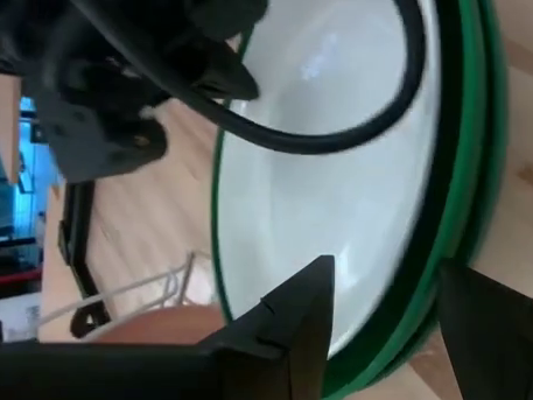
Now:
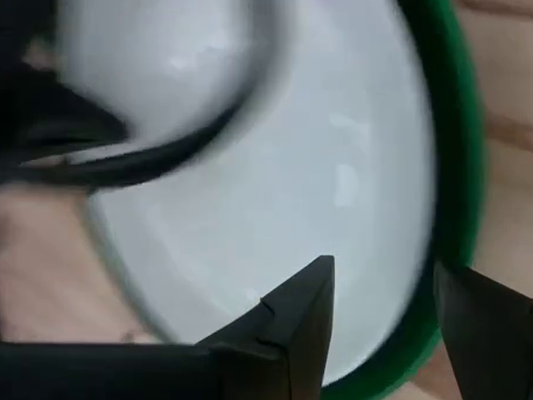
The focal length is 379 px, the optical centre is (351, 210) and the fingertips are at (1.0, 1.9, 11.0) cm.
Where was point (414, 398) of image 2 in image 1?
[413, 384]
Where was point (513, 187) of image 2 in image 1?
out of view
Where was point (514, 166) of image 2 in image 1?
out of view
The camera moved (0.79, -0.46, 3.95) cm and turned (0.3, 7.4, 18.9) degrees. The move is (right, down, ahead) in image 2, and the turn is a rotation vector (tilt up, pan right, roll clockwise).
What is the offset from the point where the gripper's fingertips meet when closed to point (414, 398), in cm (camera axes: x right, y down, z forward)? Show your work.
In image 1: (413, 384)
Lens distortion: small
With the camera's turn undone = (413, 384) rotated by (-0.3, -7.4, -18.9) degrees = (417, 362)
Parallax in y = 362 - 398 = -36 px
Pixels from centre = 362 - 210 = 152 px
Depth = (focal length × move down - pixels from centre × move ahead) / parallax = (379 × (-0.46) - 152 × 3.95) / (-36) = (-174.34 - 600.4) / (-36) = -774.74 / (-36) = 21.5 cm
Right of the camera = (x - centre x) × depth / focal length = (414 - 351) × 21.5 / 379 = 3.6 cm
Down from the camera = (y - centre y) × depth / focal length = (398 - 210) × 21.5 / 379 = 10.7 cm
From the fingertips = (right, down, depth) - fingertips = (3.6, 10.7, 21.5) - (1.0, 1.9, 11.0) = (2.6, 8.8, 10.5) cm
Would the fingertips close on that exact spot? no
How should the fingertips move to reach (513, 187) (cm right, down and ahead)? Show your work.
In image 1: out of view, so can't triangulate
Depth ≈ 15.2 cm
Right of the camera = (x - centre x) × depth / focal length = (513 - 351) × 15.2 / 379 = 6.5 cm
Down from the camera = (y - centre y) × depth / focal length = (187 - 210) × 15.2 / 379 = -0.9 cm
From the fingertips = (right, down, depth) - fingertips = (6.5, -0.9, 15.2) - (1.0, 1.9, 11.0) = (5.5, -2.8, 4.2) cm
Would the fingertips close on that exact spot? no
